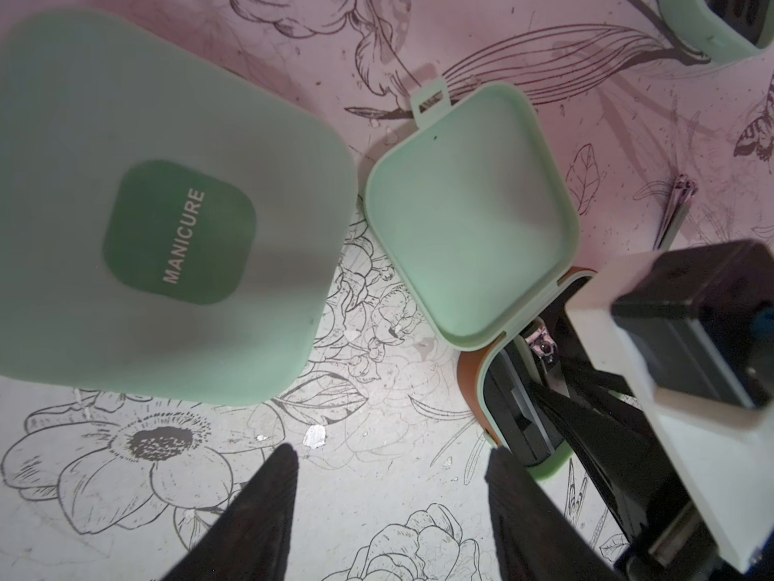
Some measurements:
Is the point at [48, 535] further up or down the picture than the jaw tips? down
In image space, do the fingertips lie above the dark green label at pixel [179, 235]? no
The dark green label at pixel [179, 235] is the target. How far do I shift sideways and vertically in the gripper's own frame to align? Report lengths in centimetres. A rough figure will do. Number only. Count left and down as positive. 7, -5
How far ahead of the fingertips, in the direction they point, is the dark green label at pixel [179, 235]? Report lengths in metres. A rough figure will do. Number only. 0.04
